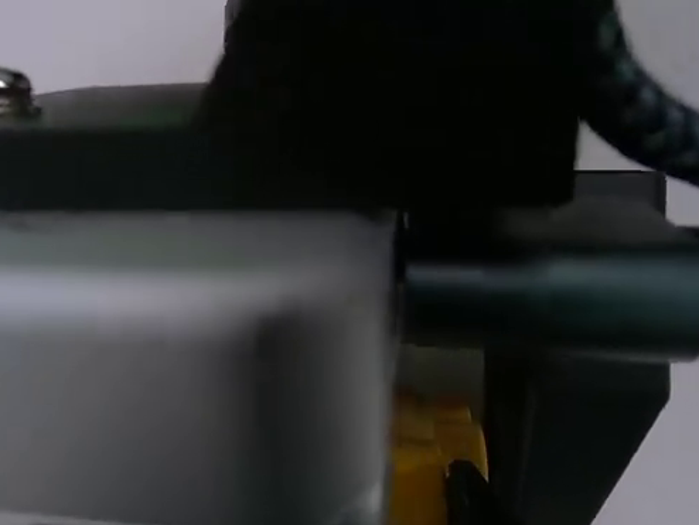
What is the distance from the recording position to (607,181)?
0.309 feet

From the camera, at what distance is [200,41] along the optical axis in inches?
7.85

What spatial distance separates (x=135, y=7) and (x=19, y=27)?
0.045m

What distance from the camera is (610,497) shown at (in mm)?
136

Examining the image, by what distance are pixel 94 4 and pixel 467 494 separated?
21.4 centimetres

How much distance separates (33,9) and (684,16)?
0.238m

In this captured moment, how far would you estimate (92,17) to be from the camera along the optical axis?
20.6 cm

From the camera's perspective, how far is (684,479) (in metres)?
0.136

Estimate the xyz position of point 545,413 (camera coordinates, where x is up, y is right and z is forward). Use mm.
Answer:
(-23, 29, 82)

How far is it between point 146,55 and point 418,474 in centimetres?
17.5

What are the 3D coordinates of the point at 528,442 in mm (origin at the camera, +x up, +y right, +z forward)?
(-28, 28, 85)

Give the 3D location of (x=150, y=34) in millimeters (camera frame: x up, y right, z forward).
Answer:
(82, -72, 202)

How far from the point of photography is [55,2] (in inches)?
8.23

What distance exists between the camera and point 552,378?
0.079 m

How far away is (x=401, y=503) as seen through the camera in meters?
0.087

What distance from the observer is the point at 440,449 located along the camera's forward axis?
0.312 feet
